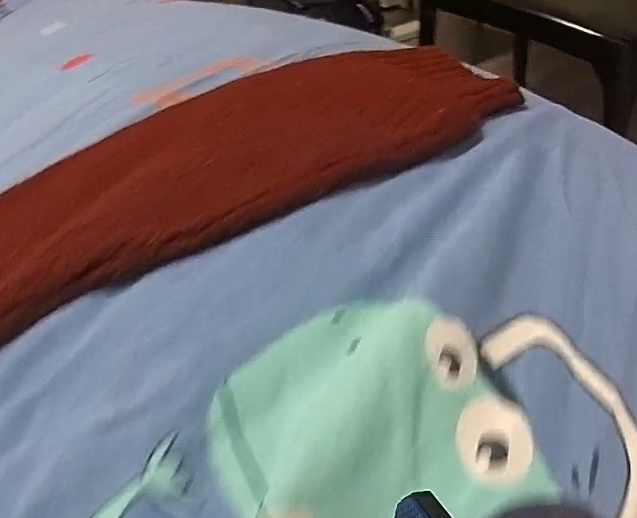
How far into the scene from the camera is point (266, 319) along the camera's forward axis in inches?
7.35

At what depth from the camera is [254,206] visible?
0.742 ft

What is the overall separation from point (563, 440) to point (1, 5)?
1.571 metres

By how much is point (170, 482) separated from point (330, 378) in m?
0.064

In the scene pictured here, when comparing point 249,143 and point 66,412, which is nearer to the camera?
point 66,412

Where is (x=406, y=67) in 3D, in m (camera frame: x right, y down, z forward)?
(0.065, -0.130, 0.314)

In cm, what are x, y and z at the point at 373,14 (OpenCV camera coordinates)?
(21.4, -77.4, 143.0)

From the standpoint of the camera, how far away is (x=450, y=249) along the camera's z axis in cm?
19.9

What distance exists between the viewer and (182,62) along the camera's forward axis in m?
0.404

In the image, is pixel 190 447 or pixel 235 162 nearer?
pixel 190 447

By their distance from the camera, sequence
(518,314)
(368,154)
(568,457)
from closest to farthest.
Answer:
(568,457), (518,314), (368,154)

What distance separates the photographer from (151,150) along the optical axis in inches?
11.05

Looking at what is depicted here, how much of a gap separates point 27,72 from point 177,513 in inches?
22.81

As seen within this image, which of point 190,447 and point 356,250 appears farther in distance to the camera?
point 356,250

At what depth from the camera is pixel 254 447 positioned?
0.150 m

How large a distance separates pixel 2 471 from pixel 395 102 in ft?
0.903

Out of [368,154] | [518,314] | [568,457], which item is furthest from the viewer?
[368,154]

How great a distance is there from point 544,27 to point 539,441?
680 mm

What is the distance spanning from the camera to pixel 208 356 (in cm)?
17.8

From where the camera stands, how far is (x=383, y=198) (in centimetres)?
22.9

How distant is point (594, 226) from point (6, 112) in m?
0.510

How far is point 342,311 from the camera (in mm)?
184

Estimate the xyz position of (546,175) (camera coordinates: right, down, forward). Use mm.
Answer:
(119, -46, 233)
